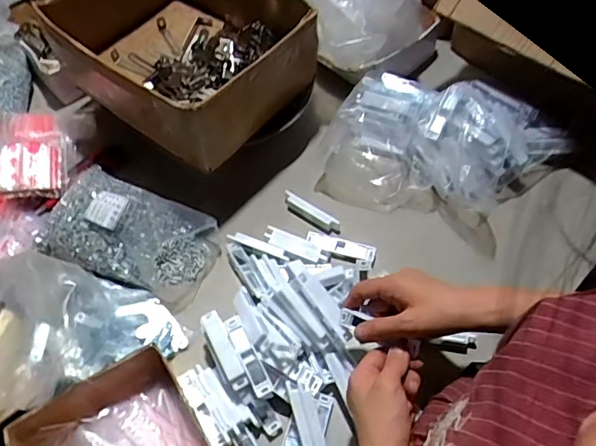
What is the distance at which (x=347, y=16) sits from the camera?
30.55 inches

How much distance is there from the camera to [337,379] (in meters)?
0.603

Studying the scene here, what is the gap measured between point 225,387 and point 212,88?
40.6cm

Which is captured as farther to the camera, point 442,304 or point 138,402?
point 138,402

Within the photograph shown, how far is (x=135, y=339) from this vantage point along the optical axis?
2.083ft

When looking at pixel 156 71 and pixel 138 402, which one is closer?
pixel 138 402

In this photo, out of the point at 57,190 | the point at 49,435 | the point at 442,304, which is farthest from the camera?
the point at 57,190

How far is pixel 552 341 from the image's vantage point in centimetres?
32.1

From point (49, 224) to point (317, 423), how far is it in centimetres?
42.4

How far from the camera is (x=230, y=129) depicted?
70.8cm

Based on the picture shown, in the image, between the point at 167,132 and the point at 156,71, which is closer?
the point at 167,132

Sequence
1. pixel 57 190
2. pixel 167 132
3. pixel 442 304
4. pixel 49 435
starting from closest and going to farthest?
pixel 442 304 < pixel 49 435 < pixel 167 132 < pixel 57 190

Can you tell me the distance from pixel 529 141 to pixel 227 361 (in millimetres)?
530

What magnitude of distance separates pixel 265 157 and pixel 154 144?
0.156 m

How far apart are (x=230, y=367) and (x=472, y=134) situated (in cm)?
44.3

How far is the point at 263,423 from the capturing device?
0.592 meters

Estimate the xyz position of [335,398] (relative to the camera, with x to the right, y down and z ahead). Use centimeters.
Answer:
(4.2, 20.1, 60.3)

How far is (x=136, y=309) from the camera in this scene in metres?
0.640

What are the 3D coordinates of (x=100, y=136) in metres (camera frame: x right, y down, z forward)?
(-0.303, -0.133, 0.811)

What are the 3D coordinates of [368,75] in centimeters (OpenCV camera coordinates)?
(10.8, -22.5, 80.4)

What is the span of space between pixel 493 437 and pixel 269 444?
0.344 meters

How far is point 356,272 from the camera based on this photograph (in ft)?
2.165

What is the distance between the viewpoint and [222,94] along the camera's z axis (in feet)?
2.061
